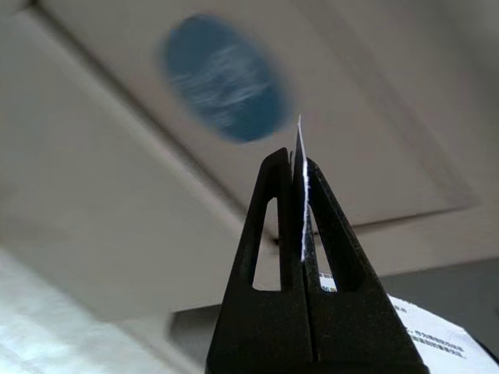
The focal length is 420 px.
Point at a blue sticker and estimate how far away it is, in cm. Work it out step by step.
Location: (222, 77)
Endpoints: (178, 25), (270, 134)
Apparent size = sqrt((270 - 178)^2 + (134 - 25)^2) = 143 px
Physical size: about 9.8 cm
Depth = focal length * physical size / apparent size = 420 * 9.8 / 143 = 28.8 cm
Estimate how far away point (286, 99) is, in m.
0.28
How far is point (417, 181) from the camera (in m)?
0.28
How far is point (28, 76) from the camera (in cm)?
35.9
